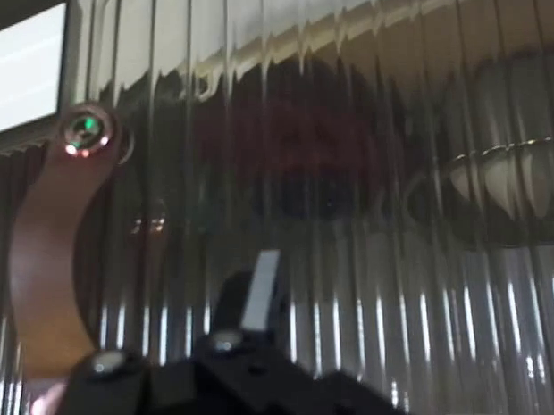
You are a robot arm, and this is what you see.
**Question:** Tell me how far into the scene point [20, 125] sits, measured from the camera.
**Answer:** 352 mm

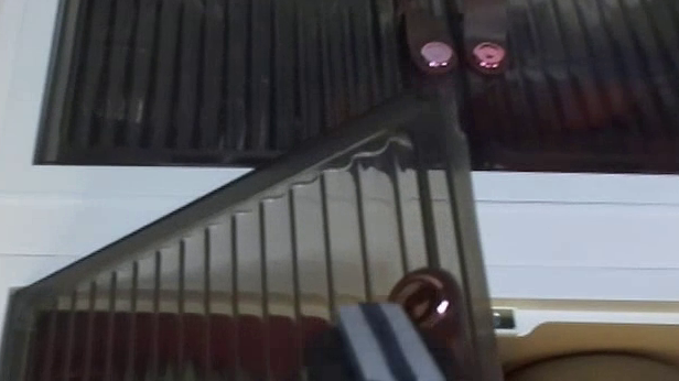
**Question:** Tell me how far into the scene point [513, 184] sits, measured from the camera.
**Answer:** 369 mm

